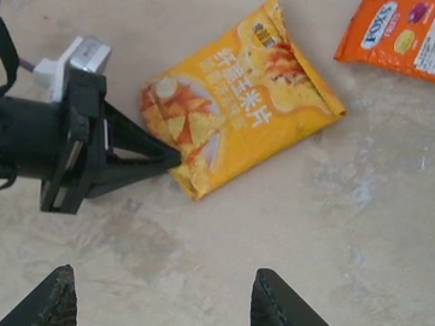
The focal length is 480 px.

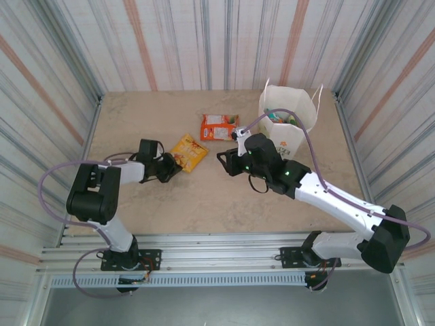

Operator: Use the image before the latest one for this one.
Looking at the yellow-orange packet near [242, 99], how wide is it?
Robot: 12.3cm
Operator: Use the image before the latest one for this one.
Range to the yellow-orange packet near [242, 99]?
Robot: 37.4cm
